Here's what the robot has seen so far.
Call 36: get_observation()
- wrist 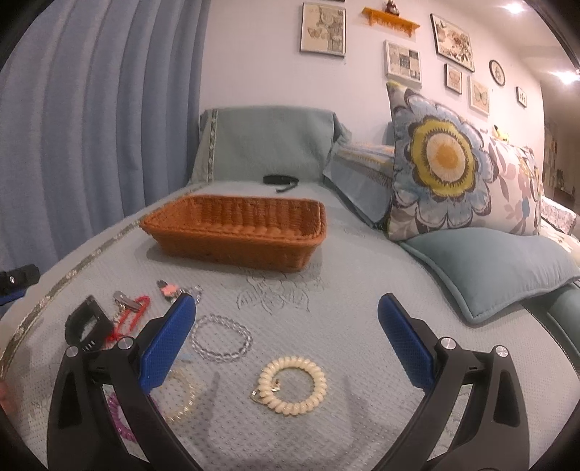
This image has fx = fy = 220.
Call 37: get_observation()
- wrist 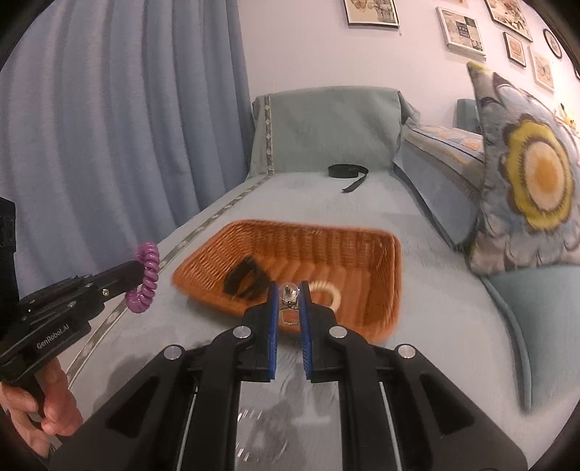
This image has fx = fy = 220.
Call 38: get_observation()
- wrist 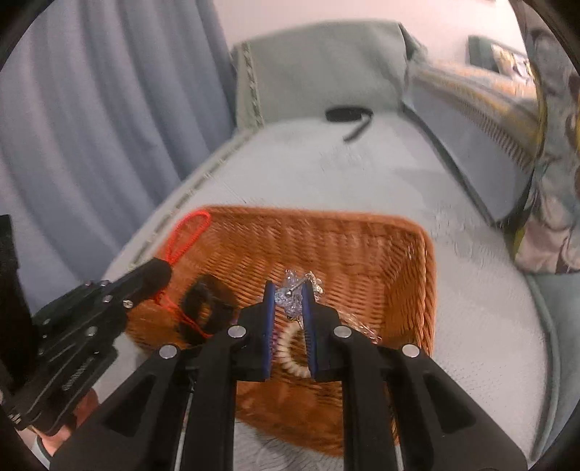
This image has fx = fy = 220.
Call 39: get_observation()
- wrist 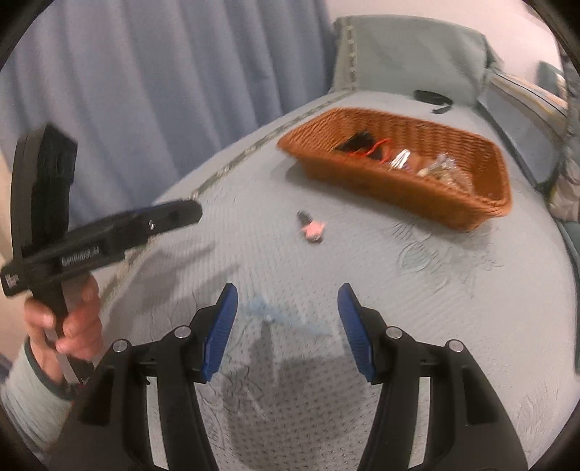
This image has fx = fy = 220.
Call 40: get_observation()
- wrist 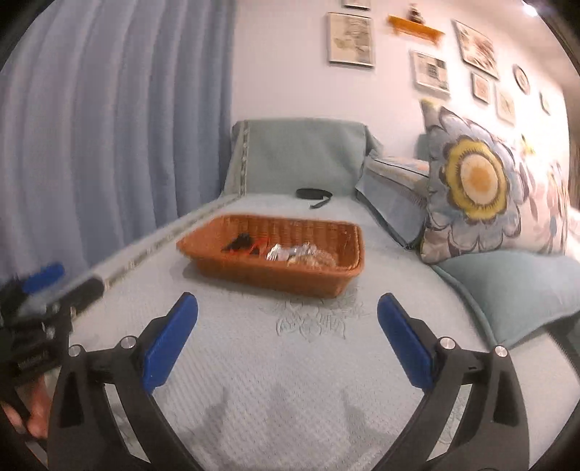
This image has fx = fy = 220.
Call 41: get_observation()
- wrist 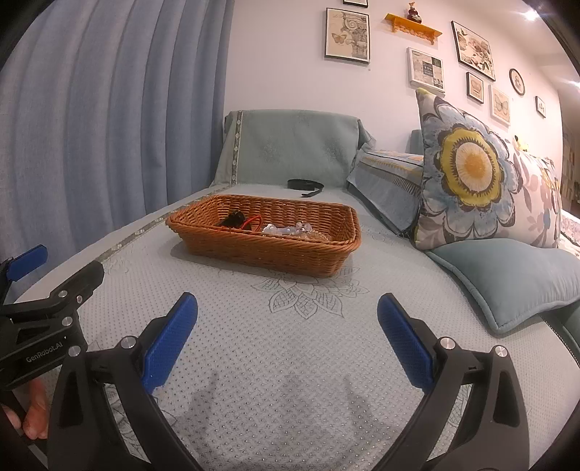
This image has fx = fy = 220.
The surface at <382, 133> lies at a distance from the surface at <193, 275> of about 142 cm.
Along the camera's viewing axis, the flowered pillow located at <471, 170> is 33 cm out.
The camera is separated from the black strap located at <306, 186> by 108 cm.
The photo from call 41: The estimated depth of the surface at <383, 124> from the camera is 123 cm.
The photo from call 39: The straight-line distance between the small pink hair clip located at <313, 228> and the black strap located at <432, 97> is 92 cm.
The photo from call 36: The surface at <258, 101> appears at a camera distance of 122 cm.
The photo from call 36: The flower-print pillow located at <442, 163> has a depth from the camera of 37 cm.
